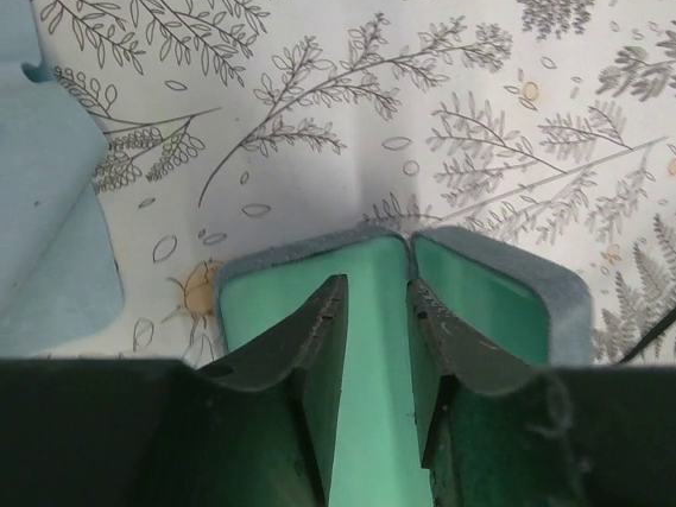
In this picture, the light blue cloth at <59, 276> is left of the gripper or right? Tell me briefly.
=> Left, judging by the image.
